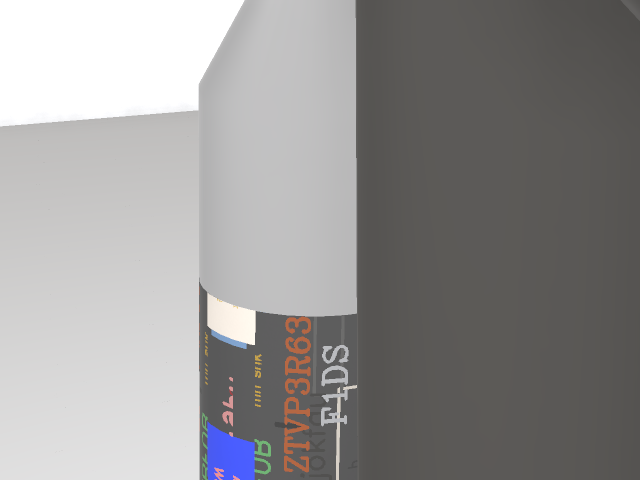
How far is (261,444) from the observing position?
79.8cm

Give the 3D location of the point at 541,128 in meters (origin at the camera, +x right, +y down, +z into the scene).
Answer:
(0.045, -0.023, 0.422)

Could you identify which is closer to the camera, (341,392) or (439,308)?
(439,308)

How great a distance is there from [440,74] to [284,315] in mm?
358

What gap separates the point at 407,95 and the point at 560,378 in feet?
0.219

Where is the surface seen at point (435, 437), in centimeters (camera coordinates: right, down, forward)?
(2.4, 4.2, 43.9)

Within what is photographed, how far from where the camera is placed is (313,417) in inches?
31.10

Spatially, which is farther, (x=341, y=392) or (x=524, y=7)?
(x=341, y=392)

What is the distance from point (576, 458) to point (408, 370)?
0.040m

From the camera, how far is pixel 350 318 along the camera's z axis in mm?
780

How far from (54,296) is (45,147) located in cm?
88.4

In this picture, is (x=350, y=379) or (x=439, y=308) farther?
(x=350, y=379)

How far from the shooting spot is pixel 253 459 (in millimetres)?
801

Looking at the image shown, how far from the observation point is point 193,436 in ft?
9.243

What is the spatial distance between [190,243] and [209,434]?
2793 mm

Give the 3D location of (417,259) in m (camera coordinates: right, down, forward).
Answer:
(0.021, 0.004, 0.437)

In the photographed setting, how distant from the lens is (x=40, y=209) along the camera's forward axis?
377.6 cm

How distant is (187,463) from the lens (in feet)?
8.968

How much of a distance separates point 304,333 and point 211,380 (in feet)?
0.167

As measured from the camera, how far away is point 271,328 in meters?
0.781

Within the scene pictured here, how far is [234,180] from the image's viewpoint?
772 millimetres
